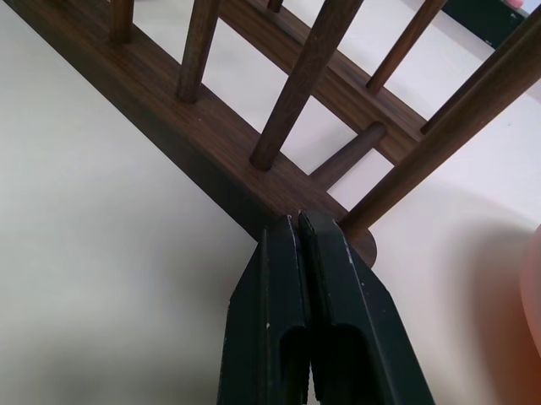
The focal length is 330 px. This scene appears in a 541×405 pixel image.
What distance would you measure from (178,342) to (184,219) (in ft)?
0.133

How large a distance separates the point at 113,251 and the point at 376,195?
0.261 feet

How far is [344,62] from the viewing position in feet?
0.651

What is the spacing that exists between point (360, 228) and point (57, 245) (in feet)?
0.298

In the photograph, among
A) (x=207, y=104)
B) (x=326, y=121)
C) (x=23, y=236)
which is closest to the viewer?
(x=23, y=236)

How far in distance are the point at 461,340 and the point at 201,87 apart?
0.142 meters

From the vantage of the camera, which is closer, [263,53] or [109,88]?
[109,88]

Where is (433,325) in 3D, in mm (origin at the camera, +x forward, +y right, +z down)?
(126, 64, 47)

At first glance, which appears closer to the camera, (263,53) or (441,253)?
(441,253)

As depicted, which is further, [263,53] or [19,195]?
[263,53]

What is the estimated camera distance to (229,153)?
0.397 feet

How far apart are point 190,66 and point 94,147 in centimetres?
4.5

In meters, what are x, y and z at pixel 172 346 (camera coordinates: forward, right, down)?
(0.090, -0.025, 0.039)

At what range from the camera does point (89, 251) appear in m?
0.097

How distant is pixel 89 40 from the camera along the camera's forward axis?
0.135 metres

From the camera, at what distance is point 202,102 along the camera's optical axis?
130 mm

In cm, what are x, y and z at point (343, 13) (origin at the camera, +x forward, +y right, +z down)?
(7.8, 1.8, -4.5)

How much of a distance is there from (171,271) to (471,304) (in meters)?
0.123

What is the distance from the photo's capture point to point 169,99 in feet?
0.419

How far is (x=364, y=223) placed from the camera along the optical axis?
0.341ft

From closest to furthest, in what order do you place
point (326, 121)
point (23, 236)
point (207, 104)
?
point (23, 236)
point (207, 104)
point (326, 121)

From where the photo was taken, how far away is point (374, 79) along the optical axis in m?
0.191

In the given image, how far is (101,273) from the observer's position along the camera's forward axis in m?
0.095
